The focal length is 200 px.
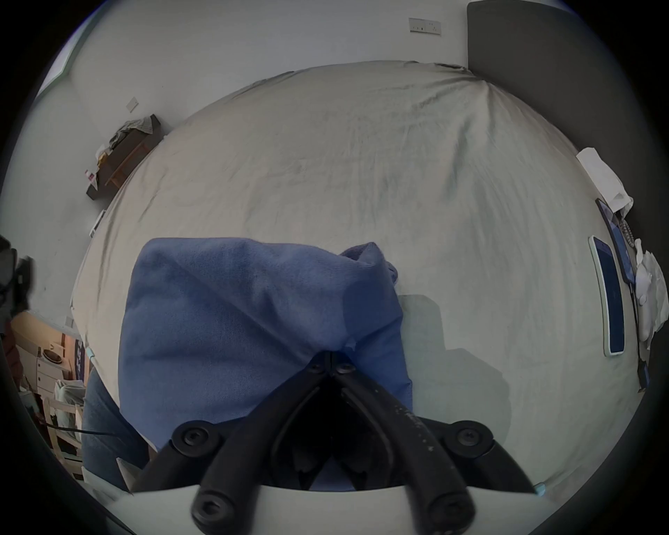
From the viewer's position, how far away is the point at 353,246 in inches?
6.01

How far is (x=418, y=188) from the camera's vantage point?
16.9 cm

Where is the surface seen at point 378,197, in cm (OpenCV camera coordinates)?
(4.0, -6.5, 17.1)

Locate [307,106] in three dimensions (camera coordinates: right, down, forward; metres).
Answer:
(-0.060, -0.349, 0.332)

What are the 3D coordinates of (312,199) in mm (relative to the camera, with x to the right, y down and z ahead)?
(-22, -67, 185)

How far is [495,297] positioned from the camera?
0.112m

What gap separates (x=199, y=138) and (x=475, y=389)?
0.775 m

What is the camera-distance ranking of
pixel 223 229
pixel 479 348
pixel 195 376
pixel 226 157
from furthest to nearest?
pixel 226 157 → pixel 223 229 → pixel 195 376 → pixel 479 348

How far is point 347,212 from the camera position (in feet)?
0.556

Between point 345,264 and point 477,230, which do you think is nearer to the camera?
point 345,264

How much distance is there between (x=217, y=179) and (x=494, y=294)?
14.24 inches

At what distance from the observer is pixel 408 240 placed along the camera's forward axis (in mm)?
147

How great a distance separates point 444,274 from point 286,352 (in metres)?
0.124

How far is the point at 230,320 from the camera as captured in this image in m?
0.132

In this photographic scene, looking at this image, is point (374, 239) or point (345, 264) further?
point (374, 239)

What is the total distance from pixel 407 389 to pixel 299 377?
68 millimetres

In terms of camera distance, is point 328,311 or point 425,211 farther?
point 425,211

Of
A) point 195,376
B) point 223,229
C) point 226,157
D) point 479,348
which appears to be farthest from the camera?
point 226,157

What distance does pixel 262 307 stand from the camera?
12.6 centimetres

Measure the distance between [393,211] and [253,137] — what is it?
31.7 centimetres

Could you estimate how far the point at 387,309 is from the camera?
111 mm

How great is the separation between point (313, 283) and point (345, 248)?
5.5cm

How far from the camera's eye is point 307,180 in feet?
0.657
